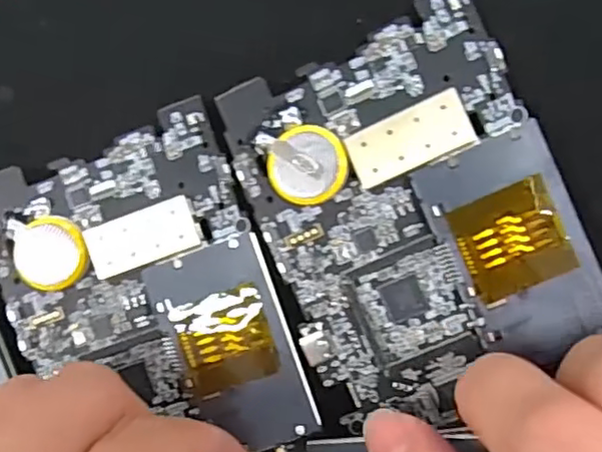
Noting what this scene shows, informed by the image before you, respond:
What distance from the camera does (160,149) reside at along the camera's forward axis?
17.4cm

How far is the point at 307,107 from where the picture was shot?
16.7cm

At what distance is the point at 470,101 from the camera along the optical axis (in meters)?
0.164

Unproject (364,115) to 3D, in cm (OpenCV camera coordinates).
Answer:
(1.6, -2.8, 16.6)

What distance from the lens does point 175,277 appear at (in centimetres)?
17.1

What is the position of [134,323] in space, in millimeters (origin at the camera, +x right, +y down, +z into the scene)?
(-46, 27, 173)

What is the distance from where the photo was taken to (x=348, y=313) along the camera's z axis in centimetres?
16.8

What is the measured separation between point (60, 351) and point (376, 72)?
11.4 centimetres

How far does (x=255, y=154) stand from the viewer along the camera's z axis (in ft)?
0.555

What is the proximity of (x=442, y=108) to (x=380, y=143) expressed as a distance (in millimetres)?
17

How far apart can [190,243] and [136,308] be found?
0.024 meters

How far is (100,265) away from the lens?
0.559 feet

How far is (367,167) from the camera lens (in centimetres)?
16.3

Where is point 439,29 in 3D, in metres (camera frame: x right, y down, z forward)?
(0.034, -0.049, 0.164)

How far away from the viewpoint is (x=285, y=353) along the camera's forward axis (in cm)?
17.0

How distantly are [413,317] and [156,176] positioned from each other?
7.9 cm

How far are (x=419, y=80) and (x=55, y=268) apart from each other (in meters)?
0.110

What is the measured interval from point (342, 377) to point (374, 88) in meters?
0.076
